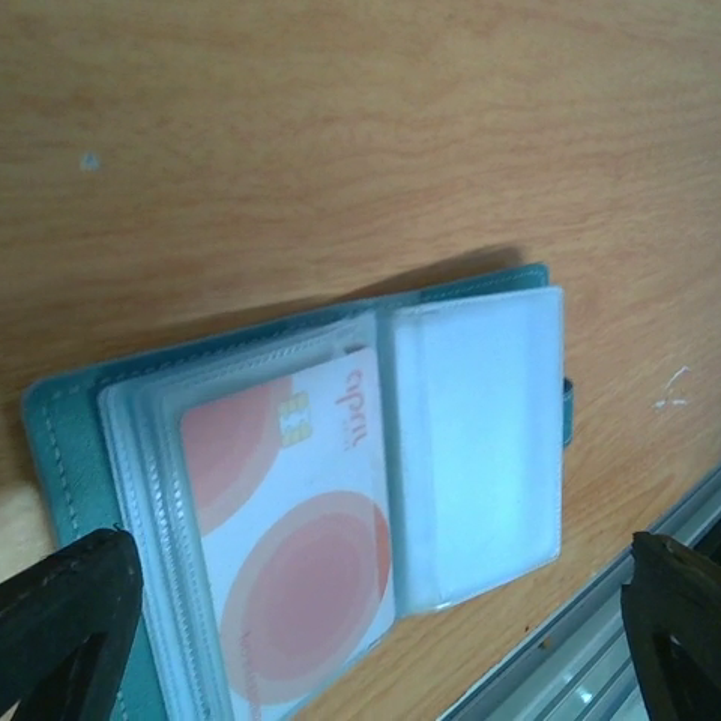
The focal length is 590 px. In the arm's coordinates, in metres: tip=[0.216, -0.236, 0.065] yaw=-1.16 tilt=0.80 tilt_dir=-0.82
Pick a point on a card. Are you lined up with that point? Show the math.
Card: pixel (283, 454)
Spot straight below the gripper: (243, 483)
Gap right in the picture ~ 0.011 m
Gap up in the picture ~ 0.004 m
Picture right, in the arm's axes = (cos(yaw), sin(yaw)) = (cos(-1.16), sin(-1.16)) = (0.399, -0.917)
Picture up, in the arm's axes = (-sin(yaw), cos(yaw)) = (0.917, 0.399)
Move = gap right * picture right + gap up * picture up = 0.011 * (0.399, -0.917) + 0.004 * (0.917, 0.399) = (0.008, -0.008) m
Goal = tip + move = (0.216, -0.236) + (0.008, -0.008) = (0.224, -0.244) m
Distance to move = sqrt(0.008**2 + (-0.008)**2) = 0.011 m
Lined up (within 0.02 m)? 0.011 < 0.02, so yes
